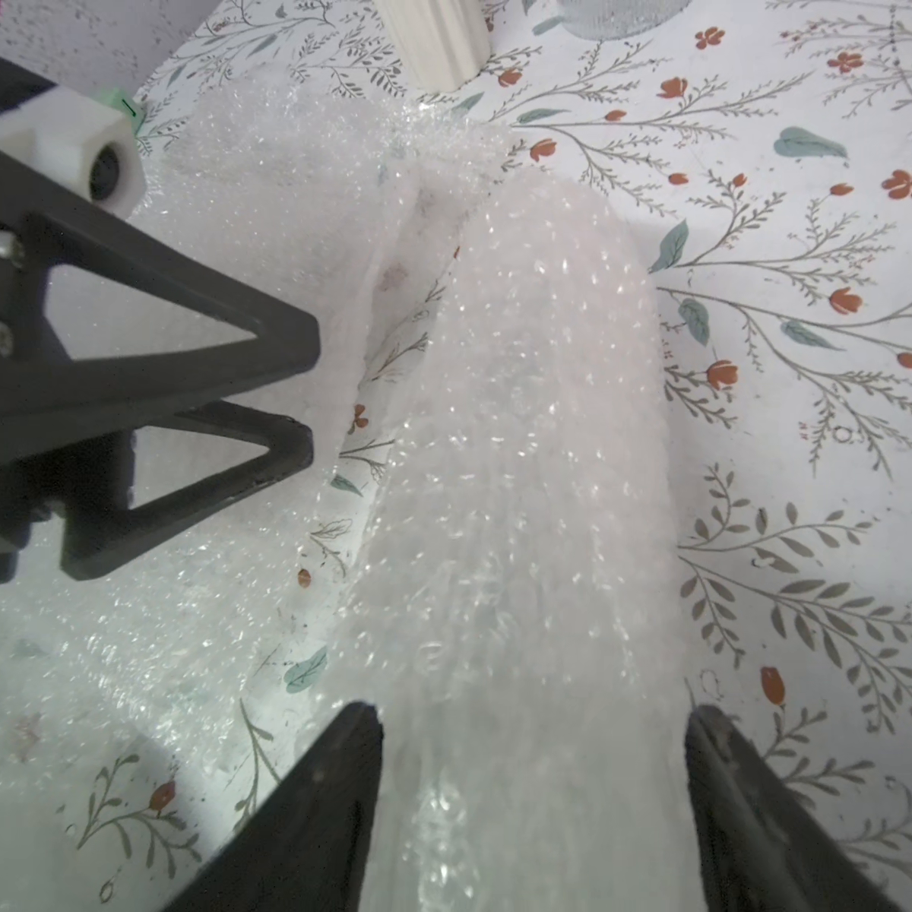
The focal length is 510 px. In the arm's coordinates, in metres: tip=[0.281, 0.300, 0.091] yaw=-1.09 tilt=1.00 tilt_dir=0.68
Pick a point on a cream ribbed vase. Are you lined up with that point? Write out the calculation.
Cream ribbed vase: at (440, 33)
Going straight down, the gripper lands at: (606, 744)
Error right in the image ≈ -0.070 m
Error up in the image ≈ 0.343 m
Image right, in the arm's axes = (cos(yaw), sin(yaw)) = (cos(-1.09), sin(-1.09)) = (0.462, -0.887)
Image up, in the arm's axes = (-sin(yaw), cos(yaw)) = (0.887, 0.462)
Move = error right × image right + error up × image up = -0.070 × (0.462, -0.887) + 0.343 × (0.887, 0.462) = (0.272, 0.221) m
New position = tip + move = (0.281, 0.300) + (0.272, 0.221) = (0.553, 0.521) m
Distance to move = √(0.272² + 0.221²) = 0.350 m
Lined up (within 0.02 m)? 0.350 ≥ 0.02, so no
